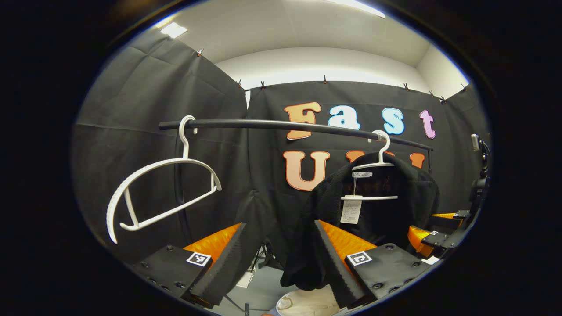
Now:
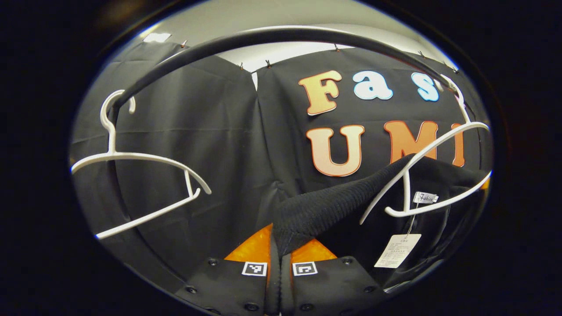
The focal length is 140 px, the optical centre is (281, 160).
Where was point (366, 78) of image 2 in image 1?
[341, 112]
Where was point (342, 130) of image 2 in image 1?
[312, 154]
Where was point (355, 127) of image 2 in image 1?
[323, 153]
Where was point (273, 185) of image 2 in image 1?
[251, 193]
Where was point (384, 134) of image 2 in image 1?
[345, 160]
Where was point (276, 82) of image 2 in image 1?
[265, 104]
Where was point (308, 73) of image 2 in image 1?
[294, 102]
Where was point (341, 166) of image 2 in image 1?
[308, 182]
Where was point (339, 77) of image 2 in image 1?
[318, 109]
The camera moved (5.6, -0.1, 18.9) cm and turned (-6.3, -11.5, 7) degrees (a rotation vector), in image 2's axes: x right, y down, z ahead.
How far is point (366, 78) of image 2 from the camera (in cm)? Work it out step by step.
Match in image 1: (341, 112)
Lens distortion: too large to triangulate
Depth by eye ≈ 60.9 cm
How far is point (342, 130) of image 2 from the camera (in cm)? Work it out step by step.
Match in image 1: (312, 154)
Lens distortion: too large to triangulate
Depth by eye ≈ 71.7 cm
